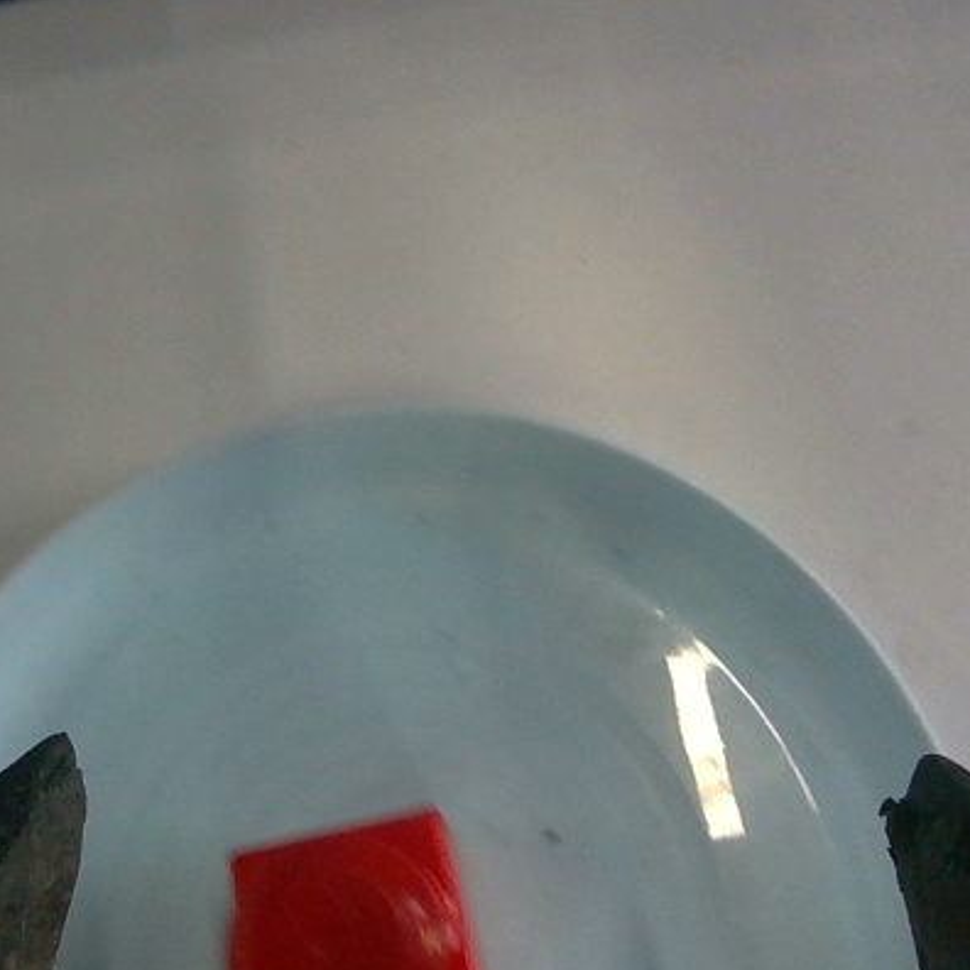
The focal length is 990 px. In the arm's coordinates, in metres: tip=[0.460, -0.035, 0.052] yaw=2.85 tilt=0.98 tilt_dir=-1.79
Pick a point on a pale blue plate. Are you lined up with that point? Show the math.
Pale blue plate: pixel (579, 603)
Spot straight below the gripper: (499, 874)
Error right in the image ≈ 0.016 m
Error up in the image ≈ 0.049 m
Image right, in the arm's axes = (cos(yaw), sin(yaw)) = (cos(2.85), sin(2.85)) = (-0.958, 0.287)
Image up, in the arm's axes = (-sin(yaw), cos(yaw)) = (-0.287, -0.958)
Move = error right * image right + error up * image up = 0.016 * (-0.958, 0.287) + 0.049 * (-0.287, -0.958) = (-0.029, -0.042) m
New position = tip + move = (0.460, -0.035) + (-0.029, -0.042) = (0.431, -0.077) m
Length of the move = sqrt((-0.029)^2 + (-0.042)^2) = 0.051 m
Lined up (within 0.02 m)? 0.051 >= 0.02, so no
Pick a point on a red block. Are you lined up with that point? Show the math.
Red block: pixel (351, 941)
Spot straight below the gripper: (499, 874)
Error right in the image ≈ -0.018 m
Error up in the image ≈ -0.015 m
Image right, in the arm's axes = (cos(yaw), sin(yaw)) = (cos(2.85), sin(2.85)) = (-0.958, 0.287)
Image up, in the arm's axes = (-sin(yaw), cos(yaw)) = (-0.287, -0.958)
Move = error right * image right + error up * image up = -0.018 * (-0.958, 0.287) + (-0.015) * (-0.287, -0.958) = (0.022, 0.009) m
New position = tip + move = (0.460, -0.035) + (0.022, 0.009) = (0.482, -0.026) m
Length of the move = sqrt(0.022^2 + 0.009^2) = 0.024 m
Lined up (within 0.02 m)? 0.024 >= 0.02, so no
